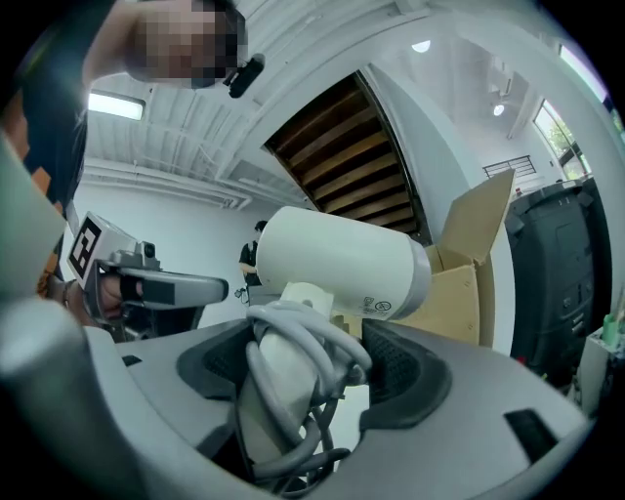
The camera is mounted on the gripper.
measured depth of the point at 289,126 (feet)	4.7
the point at 289,270 depth (feet)	0.3
distance from camera to the dryer at 342,259 (feet)	0.3
depth reading for the point at 275,173 (feet)	6.3
viewer distance to the point at 219,151 (feet)	5.1
the point at 196,200 z distance from camera (feet)	6.4
